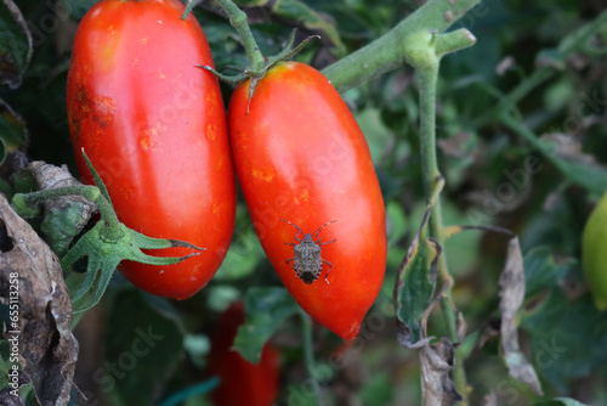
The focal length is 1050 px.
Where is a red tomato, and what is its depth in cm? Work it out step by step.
Location: (311, 189)
Opposite edges: (272, 69), (357, 332)
Apparent size = √((357 - 272)² + (332 - 69)²) = 276 px
Physical size ≈ 7.9 cm
Depth = focal length × physical size / apparent size = 1050 × 7.9 / 276 = 30.1 cm
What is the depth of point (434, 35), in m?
0.334
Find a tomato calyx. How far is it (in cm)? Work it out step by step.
Location: (100, 240)
Opposite edges: (17, 193), (172, 264)
Apparent size = √((172 - 17)² + (264 - 193)²) = 170 px
Physical size ≈ 4.6 cm
Depth = focal length × physical size / apparent size = 1050 × 4.6 / 170 = 28.4 cm
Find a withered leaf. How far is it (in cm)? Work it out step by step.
Location: (509, 317)
Opposite edges: (510, 240), (520, 381)
Apparent size = √((520 - 510)² + (381 - 240)²) = 141 px
Physical size ≈ 4.8 cm
Depth = focal length × physical size / apparent size = 1050 × 4.8 / 141 = 35.7 cm
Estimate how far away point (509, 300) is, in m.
0.351
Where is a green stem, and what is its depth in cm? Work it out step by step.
Location: (73, 191)
Opposite edges: (16, 195), (113, 208)
Apparent size = √((113 - 16)² + (208 - 195)²) = 98 px
Physical size ≈ 2.6 cm
Depth = focal length × physical size / apparent size = 1050 × 2.6 / 98 = 27.9 cm
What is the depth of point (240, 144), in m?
0.301
